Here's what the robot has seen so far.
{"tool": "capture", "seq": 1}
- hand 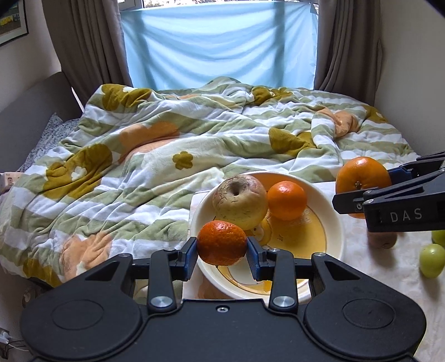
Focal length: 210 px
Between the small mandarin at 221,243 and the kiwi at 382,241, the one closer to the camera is the small mandarin.
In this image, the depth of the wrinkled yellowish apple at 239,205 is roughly 23 centimetres.
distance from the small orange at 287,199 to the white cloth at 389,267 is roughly 19 centimetres
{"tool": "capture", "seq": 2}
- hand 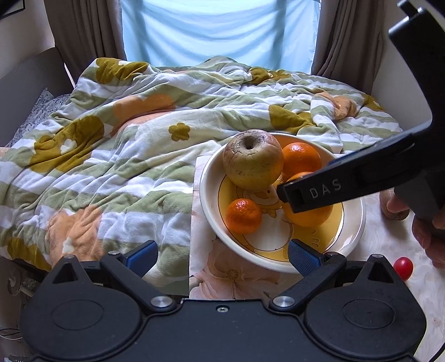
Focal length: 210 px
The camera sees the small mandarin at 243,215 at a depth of 19 centimetres.
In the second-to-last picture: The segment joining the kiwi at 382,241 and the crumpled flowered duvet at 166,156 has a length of 60 centimetres.
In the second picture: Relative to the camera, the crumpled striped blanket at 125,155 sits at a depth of 55 centimetres.
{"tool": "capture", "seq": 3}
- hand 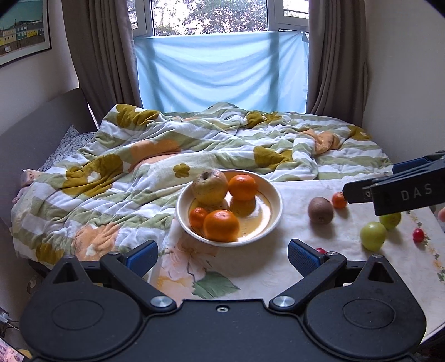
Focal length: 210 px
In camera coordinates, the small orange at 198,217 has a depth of 35 centimetres.
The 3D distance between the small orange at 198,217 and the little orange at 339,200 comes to 28 centimetres.
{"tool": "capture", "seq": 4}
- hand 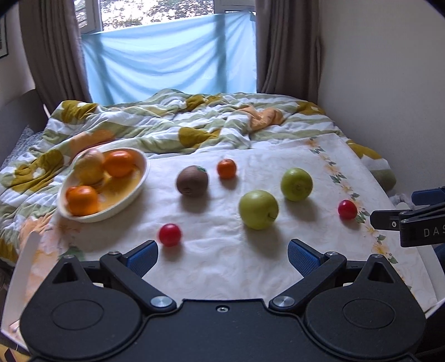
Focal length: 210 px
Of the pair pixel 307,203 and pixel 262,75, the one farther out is pixel 262,75.
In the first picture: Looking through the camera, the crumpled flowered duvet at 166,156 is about 63 centimetres away.
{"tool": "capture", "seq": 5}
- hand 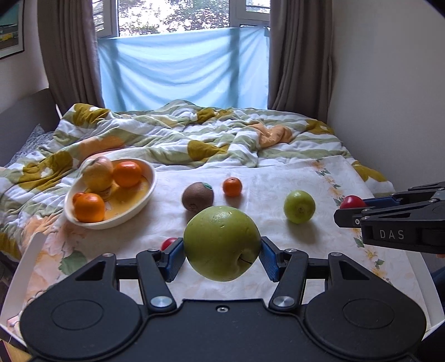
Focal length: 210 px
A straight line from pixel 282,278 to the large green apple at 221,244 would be 5 centimetres long.
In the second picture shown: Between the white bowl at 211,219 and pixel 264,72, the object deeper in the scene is pixel 264,72.
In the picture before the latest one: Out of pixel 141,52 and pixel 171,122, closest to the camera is pixel 171,122.
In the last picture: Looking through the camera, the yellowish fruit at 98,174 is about 34 centimetres away.
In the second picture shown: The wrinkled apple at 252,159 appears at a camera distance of 21 centimetres.
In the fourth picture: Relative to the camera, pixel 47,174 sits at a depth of 70 centimetres.
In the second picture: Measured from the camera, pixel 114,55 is 93 centimetres away.
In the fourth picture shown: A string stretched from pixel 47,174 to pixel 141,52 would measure 105 centimetres.
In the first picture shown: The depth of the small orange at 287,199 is 25 centimetres.
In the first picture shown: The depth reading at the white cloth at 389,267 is 21 centimetres.
